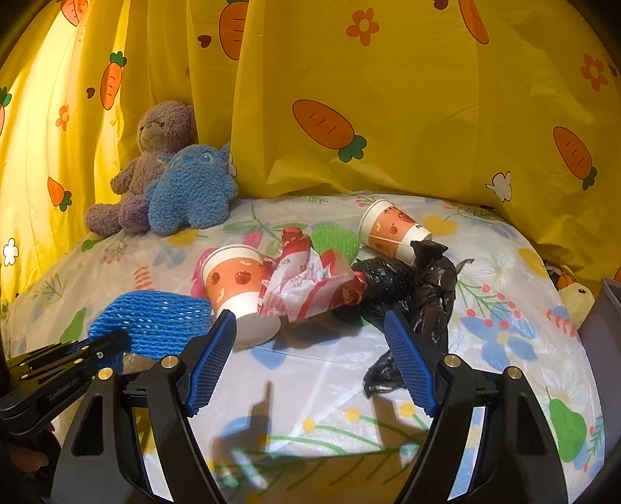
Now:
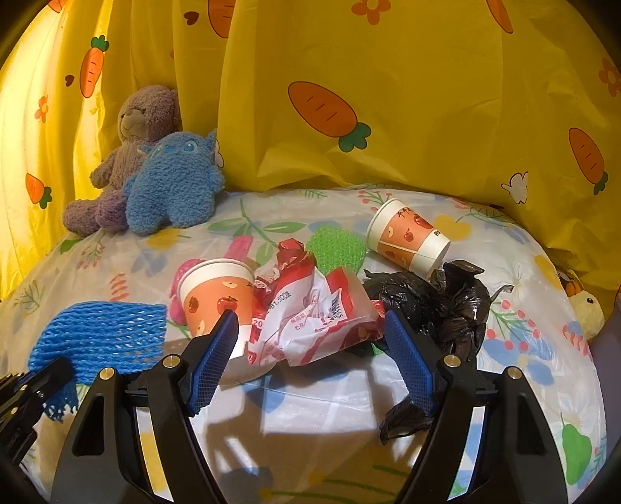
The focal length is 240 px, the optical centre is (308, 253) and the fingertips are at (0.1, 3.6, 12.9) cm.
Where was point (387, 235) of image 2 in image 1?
[375, 230]
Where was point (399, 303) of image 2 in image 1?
[379, 277]
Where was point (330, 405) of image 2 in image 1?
[323, 363]
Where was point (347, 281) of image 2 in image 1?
[335, 255]
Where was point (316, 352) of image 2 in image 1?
[310, 307]
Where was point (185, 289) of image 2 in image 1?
[207, 269]
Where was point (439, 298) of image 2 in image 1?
[413, 274]
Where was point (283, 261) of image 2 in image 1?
[286, 240]
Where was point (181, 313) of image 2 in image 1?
[202, 289]
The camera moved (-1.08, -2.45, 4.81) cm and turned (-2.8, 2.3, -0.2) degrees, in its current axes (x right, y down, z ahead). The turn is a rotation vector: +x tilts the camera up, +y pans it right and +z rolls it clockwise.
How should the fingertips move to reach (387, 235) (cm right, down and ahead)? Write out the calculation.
In image 1: (375, 230)
Lens distortion: small
With the camera's turn undone = (375, 230) rotated by (2.8, -2.3, 0.2) degrees = (365, 219)
Parallax in x = 365 - 387 = -22 px
Pixels from centre = 365 - 308 = 57 px
Depth = (focal length * move right - pixels from centre * move ahead) / parallax = (240 * (-1.08) - 57 * 4.81) / (-22) = (-259.2 - 274.17) / (-22) = -533.37 / (-22) = 24.2 cm
Right of the camera ~ 8.2 cm
Down from the camera ~ -1.9 cm
From the fingertips = (right, down, depth) - fingertips = (8.2, -1.9, 24.2) - (0.1, 3.6, 12.9) = (8.1, -5.5, 11.3) cm
Would the fingertips close on that exact spot? no
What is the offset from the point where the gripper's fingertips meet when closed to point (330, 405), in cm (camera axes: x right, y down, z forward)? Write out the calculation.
In image 1: (323, 363)
Lens distortion: too large to triangulate
Depth by eye ~ 14.8 cm
Right of the camera ~ 1.6 cm
Down from the camera ~ 11.0 cm
From the fingertips = (right, down, depth) - fingertips = (1.6, 11.0, 14.8) - (0.1, 3.6, 12.9) = (1.5, 7.4, 1.9) cm
Would the fingertips close on that exact spot? no
